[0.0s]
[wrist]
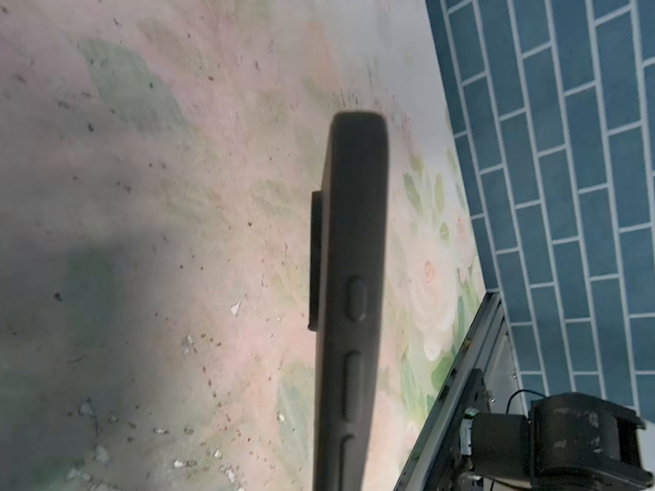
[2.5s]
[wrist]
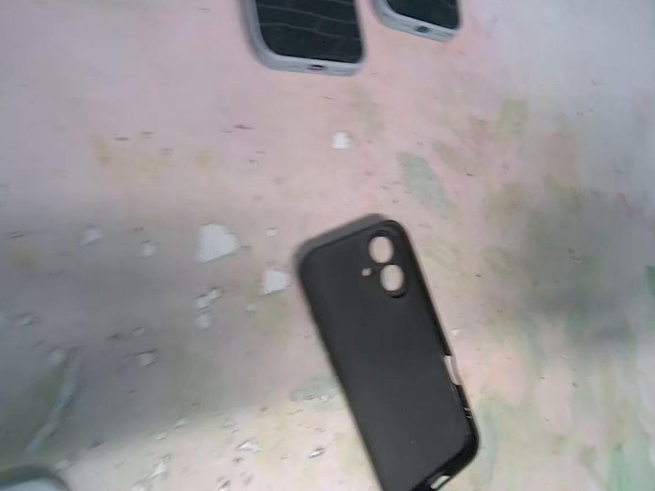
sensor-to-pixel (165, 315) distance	178 mm.
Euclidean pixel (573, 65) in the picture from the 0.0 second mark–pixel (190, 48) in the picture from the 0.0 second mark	538 mm.
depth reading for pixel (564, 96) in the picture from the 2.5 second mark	368 mm.
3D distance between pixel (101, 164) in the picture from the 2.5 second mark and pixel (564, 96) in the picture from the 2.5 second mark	377 mm.
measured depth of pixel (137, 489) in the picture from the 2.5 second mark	154 mm.
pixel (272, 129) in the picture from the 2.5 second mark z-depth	227 mm.
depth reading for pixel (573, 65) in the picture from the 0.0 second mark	547 mm.
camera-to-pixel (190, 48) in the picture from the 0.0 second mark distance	202 mm.
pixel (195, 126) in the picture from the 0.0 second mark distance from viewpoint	194 mm.
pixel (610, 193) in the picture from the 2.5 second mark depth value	370 mm.
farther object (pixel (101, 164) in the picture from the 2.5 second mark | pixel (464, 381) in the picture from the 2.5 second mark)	Pixel (464, 381) in the picture from the 2.5 second mark.
